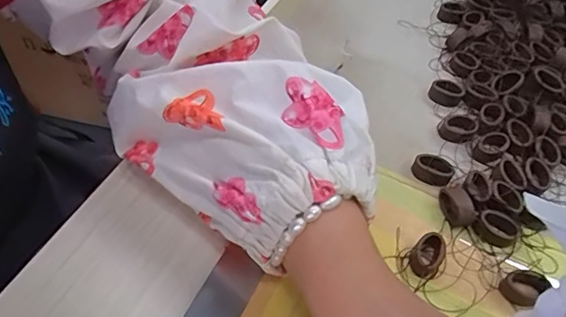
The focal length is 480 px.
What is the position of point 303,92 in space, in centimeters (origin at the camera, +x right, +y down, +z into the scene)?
(0.9, -2.8, 19.9)

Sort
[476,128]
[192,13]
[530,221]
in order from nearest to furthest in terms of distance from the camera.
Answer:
1. [192,13]
2. [530,221]
3. [476,128]

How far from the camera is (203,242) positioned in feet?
0.776

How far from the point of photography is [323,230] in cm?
18.2

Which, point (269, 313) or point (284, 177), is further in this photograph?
point (269, 313)

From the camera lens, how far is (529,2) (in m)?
0.375

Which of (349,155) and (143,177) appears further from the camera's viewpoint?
(143,177)

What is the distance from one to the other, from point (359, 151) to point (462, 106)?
0.135m

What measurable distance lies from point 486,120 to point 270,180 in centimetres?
16.6

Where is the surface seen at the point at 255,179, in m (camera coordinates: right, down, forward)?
(-0.011, 0.009, 0.194)

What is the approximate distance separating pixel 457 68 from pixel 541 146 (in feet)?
0.258

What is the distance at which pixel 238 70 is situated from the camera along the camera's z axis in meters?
0.205

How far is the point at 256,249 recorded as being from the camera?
0.661 ft

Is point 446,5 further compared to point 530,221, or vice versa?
point 446,5

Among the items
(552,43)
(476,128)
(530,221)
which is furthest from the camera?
(552,43)

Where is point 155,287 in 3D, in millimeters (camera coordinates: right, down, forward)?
(-58, 59, 217)

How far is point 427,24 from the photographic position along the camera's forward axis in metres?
0.359

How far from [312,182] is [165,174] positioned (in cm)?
7.4

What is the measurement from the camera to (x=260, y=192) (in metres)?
0.191

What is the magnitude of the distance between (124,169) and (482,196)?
0.193 metres

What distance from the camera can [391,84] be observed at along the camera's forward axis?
0.318 meters

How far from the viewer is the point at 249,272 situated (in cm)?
24.2

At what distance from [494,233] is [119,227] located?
18.9cm
